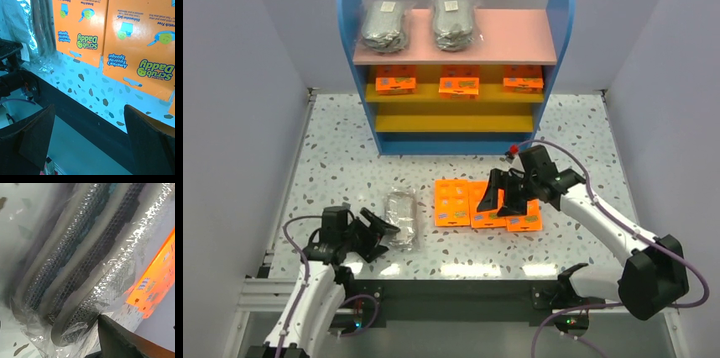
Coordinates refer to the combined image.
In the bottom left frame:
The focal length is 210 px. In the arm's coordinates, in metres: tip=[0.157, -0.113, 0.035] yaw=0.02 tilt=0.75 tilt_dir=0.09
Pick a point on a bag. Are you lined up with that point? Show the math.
Bag: pixel (98, 249)
Where the gripper would land if lowered straight down: (48, 317)
Offset right in the image ≈ 0.024 m
Offset up in the image ≈ 0.056 m
Image right, in the arm's axes = (cos(yaw), sin(yaw)) = (cos(0.02), sin(0.02)) = (1.000, 0.020)
Image up, in the arm's axes = (-sin(yaw), cos(yaw)) = (-0.020, 1.000)
Move = offset right * image right + offset up * image up = 0.024 * (1.000, 0.020) + 0.056 * (-0.020, 1.000) = (0.023, 0.056) m
New position = tip + move = (0.157, -0.113) + (0.023, 0.056) = (0.180, -0.057) m
Length of the move = sqrt(0.023^2 + 0.056^2) = 0.061 m
Lined up (within 0.02 m)? 0.061 >= 0.02, so no
